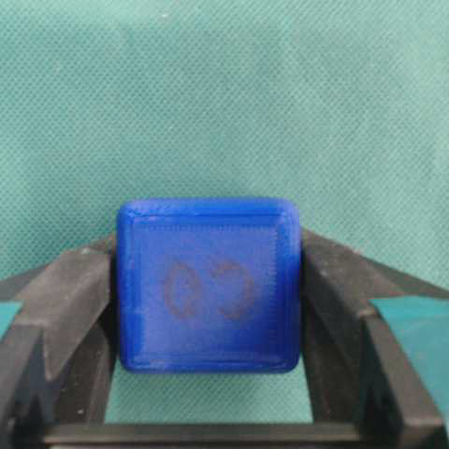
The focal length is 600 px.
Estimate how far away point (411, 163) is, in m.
0.168
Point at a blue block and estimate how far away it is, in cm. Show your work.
Position in the image: (208, 266)
Opposite edges: (118, 285), (297, 285)
Size in pixels = 297 - 118 = 179 px
True size ≈ 4.0 cm
Distance from the camera = focal length * true size / size in pixels = 600 * 4.0 / 179 = 13.4 cm
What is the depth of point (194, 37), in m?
0.166
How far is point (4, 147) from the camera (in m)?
0.168
